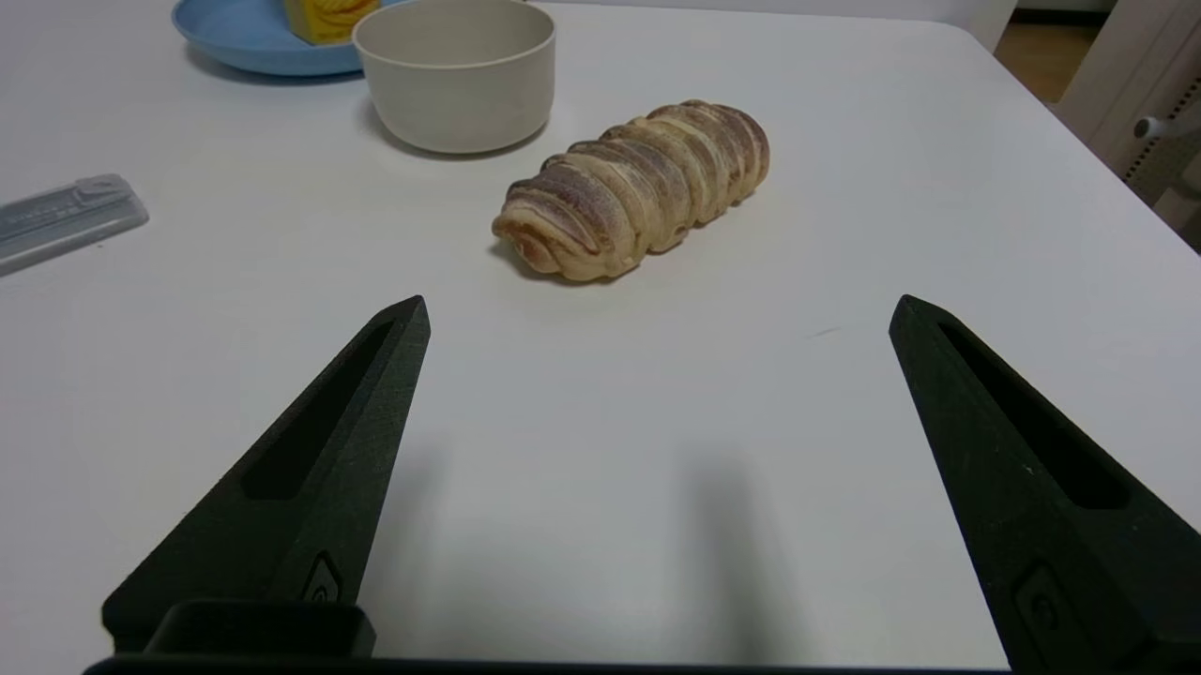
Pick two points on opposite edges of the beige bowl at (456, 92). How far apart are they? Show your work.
Actual size ≈ 10.1 cm
Opposite edges: (366, 76), (554, 76)
Size in pixels = 554 - 366 = 188 px
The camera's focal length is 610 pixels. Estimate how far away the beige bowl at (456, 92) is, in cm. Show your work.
Distance from the camera = focal length · actual size / size in pixels = 610 · 10.1 / 188 = 32.8 cm
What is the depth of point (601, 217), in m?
0.254
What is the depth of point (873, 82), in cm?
45.2
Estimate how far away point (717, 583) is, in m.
0.182
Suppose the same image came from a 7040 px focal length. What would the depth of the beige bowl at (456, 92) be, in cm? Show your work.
Distance from the camera = focal length · actual size / size in pixels = 7040 · 10.1 / 188 = 378.2 cm
